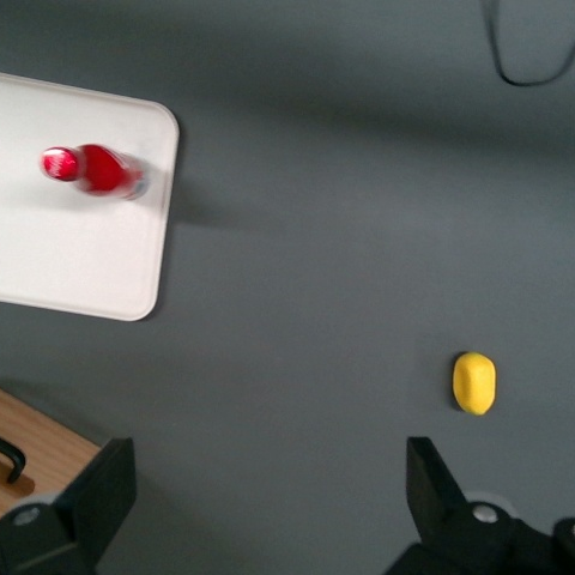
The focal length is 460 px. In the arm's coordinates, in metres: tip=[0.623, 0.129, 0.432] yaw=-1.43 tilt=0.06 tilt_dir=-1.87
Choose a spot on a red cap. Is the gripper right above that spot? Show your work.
Red cap: at (61, 167)
Where the gripper would land: (268, 276)
Gap right in the picture ~ -0.174 m
Gap up in the picture ~ 0.122 m
Picture right, in the arm's axes = (cos(yaw), sin(yaw)) = (cos(-1.43), sin(-1.43)) = (0.140, -0.990)
Picture up, in the arm's axes = (-sin(yaw), cos(yaw)) = (0.990, 0.140)
Move = gap right * picture right + gap up * picture up = -0.174 * (0.140, -0.990) + 0.122 * (0.990, 0.140) = (0.096, 0.189) m
Target = tip + move = (0.623, 0.129) + (0.096, 0.189) = (0.719, 0.318) m
Distance to move = sqrt(0.096**2 + 0.189**2) = 0.212 m
Lined up (within 0.02 m)? 0.212 >= 0.02, so no
